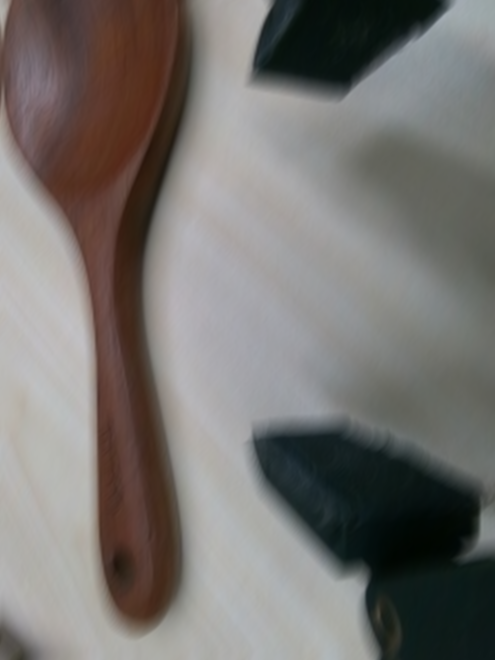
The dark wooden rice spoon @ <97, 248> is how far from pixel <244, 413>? 2.5 inches
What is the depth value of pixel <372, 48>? 3.1 inches
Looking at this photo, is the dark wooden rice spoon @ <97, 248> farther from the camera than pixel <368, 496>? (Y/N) Y
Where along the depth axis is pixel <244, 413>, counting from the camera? 5.0 inches
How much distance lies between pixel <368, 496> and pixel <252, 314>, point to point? 2.6 inches
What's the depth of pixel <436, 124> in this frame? 4.1 inches
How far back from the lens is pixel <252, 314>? 4.9 inches
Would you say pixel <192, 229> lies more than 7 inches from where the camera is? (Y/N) N
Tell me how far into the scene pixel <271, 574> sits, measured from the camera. 4.9 inches
